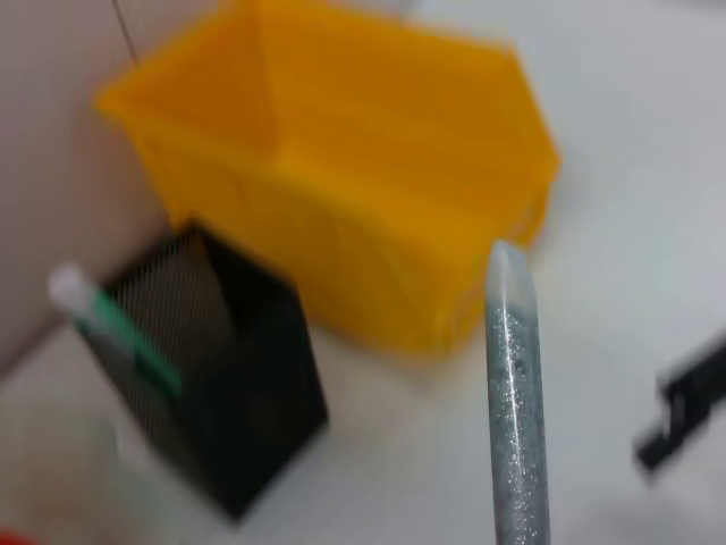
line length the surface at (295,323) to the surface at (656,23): 44.3 cm
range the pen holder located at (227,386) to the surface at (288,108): 26.0 cm
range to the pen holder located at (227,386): 28.9 cm
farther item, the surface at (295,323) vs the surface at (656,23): the surface at (656,23)
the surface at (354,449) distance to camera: 36.1 cm
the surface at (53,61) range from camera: 38.5 cm
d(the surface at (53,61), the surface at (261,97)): 14.0 cm
